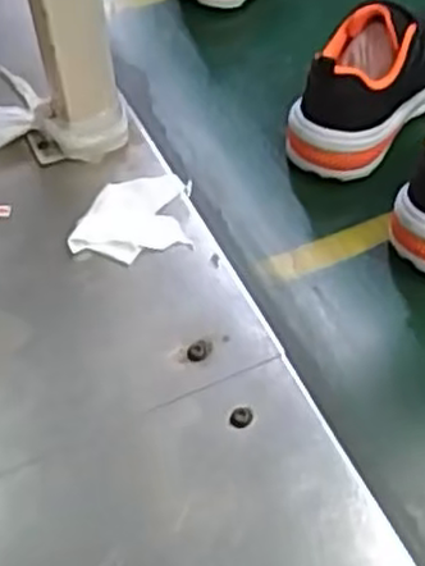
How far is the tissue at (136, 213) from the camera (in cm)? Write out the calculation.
Endpoints: (66, 243), (177, 221)
True size ≈ 8.1 cm
Apparent size = √((177 - 66)² + (243 - 221)²) = 113 px
Focal length ≈ 860 px
Distance = focal length · true size / apparent size = 860 · 8.1 / 113 = 61.6 cm
